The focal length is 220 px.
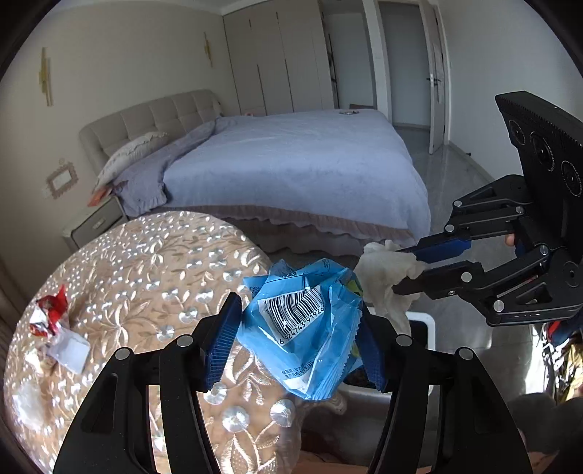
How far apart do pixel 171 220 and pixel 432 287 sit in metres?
0.49

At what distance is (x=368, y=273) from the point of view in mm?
133

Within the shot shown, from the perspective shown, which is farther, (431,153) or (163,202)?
(431,153)

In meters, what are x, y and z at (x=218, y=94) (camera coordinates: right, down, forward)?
(-1.049, -2.138, 2.543)

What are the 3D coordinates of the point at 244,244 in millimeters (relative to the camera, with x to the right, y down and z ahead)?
(-72, 0, 328)

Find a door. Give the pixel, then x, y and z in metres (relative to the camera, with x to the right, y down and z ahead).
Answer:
[435,84], at (1.657, -1.856, 1.692)

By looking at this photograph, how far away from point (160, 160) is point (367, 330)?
1.47 meters

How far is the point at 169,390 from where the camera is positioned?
0.05 meters

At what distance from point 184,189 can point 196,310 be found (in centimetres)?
97.4

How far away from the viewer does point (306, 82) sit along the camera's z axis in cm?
262.2

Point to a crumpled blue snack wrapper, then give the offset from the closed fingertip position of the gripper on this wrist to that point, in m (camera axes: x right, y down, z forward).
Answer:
(302,328), offset (0.005, 0.003, -0.034)

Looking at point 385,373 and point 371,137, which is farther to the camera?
point 371,137

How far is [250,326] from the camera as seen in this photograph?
0.11m

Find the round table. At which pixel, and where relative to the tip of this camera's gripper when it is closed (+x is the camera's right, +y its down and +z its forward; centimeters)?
[153,263], offset (-23.5, -0.4, 19.7)

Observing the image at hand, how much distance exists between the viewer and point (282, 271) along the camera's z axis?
4.75 inches

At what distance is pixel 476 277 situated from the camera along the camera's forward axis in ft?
0.32

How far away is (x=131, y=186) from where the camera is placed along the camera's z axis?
114.1cm

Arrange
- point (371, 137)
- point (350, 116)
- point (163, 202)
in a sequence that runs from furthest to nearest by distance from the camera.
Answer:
point (350, 116) > point (163, 202) > point (371, 137)

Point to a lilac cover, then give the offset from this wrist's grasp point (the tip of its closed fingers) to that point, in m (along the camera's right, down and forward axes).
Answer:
[292,164], offset (-0.002, -0.342, 0.693)

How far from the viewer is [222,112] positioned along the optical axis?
268.8 cm

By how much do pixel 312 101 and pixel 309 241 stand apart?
2.75m
